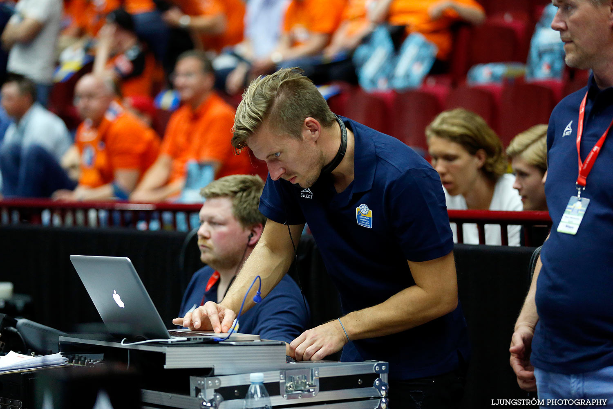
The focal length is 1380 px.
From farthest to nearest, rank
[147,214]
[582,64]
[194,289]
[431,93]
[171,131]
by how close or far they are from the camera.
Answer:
[171,131], [431,93], [147,214], [194,289], [582,64]

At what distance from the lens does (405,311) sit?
3604mm

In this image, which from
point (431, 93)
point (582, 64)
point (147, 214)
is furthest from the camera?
point (431, 93)

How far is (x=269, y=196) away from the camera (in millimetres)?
4301

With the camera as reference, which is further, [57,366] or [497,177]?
[497,177]

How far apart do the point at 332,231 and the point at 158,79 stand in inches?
421

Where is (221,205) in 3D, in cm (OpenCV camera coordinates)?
(-34, 1, 559)

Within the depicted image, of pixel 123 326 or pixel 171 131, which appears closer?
pixel 123 326

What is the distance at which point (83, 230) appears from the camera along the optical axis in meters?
8.16

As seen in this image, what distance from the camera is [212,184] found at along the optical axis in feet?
18.8

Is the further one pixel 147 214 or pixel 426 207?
pixel 147 214

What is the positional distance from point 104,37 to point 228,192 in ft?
27.9

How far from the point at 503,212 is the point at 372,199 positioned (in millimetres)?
1317

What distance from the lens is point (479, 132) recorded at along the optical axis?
20.7 feet

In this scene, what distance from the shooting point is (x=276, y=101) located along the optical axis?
11.9ft

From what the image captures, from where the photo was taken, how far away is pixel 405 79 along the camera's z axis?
33.3ft

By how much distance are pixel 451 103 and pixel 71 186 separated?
149 inches

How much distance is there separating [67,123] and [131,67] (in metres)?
2.12

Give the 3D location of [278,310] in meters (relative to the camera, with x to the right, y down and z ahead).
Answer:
(-0.10, 0.36, 4.75)

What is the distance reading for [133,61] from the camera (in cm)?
1308

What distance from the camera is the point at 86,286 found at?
3930 millimetres

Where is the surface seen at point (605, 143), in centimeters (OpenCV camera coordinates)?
(70, -14, 323)

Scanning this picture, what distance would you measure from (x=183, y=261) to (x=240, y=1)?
735 centimetres
